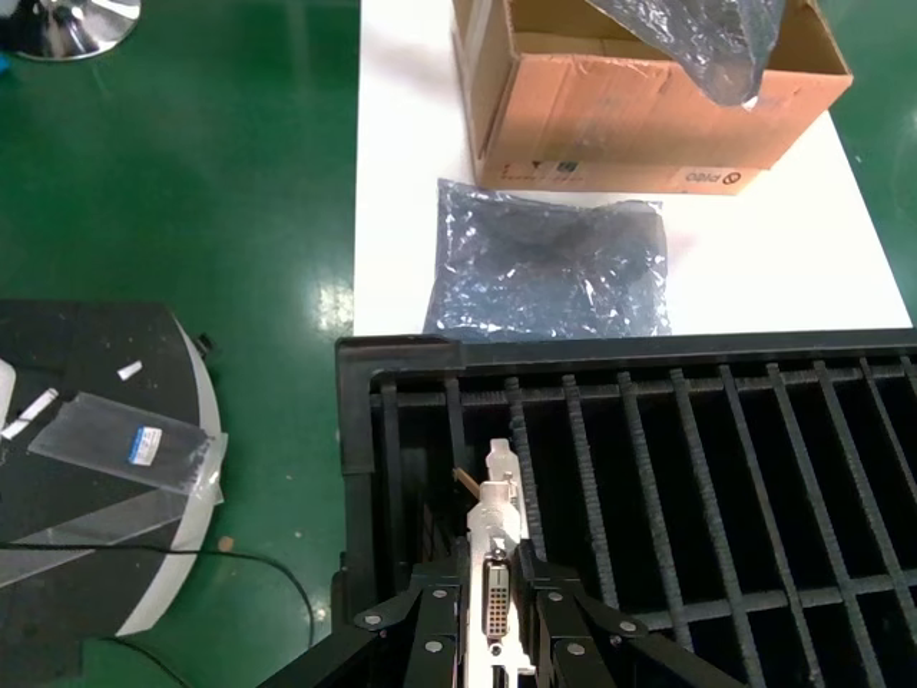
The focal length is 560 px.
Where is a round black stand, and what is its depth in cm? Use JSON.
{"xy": [88, 558], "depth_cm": 72.8}
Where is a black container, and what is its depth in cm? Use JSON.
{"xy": [674, 430], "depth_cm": 38.4}
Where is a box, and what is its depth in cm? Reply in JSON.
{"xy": [645, 102], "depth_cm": 48.2}
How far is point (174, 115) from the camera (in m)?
1.353
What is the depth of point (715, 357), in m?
0.378
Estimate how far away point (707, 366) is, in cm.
38.8
